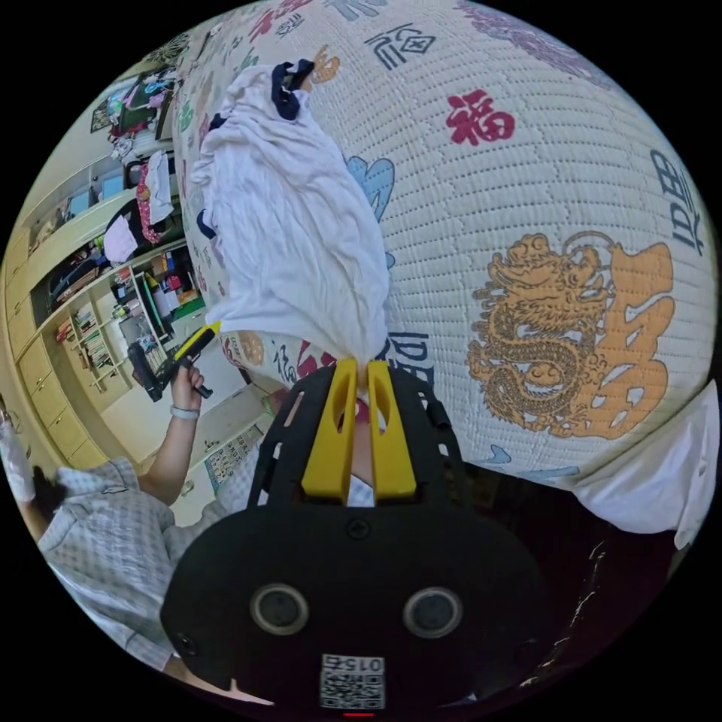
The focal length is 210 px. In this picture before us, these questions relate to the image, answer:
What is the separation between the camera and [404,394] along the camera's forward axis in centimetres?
9.3

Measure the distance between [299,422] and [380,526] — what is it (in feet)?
0.163

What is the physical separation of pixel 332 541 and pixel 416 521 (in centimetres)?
2.2

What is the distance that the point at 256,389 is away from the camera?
2.741m

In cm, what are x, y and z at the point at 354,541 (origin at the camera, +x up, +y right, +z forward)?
(-4.2, -0.2, 4.2)

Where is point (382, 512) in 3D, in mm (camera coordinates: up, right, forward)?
(-38, 5, 48)

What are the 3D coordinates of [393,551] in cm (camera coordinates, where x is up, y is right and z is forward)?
(-4.4, 0.8, 3.9)

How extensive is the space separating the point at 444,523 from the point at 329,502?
0.115 feet

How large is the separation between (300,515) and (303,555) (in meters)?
0.011

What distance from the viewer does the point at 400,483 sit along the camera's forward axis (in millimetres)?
60

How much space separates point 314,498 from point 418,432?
0.044 metres

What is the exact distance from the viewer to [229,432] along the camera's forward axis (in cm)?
206.7

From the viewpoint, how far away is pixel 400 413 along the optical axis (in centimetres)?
8.5

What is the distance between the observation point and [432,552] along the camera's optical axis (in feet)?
0.126

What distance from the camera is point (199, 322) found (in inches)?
72.89

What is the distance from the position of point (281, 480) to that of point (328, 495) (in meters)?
0.016

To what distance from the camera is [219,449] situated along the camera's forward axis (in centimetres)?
182.9

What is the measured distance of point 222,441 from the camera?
6.364 feet
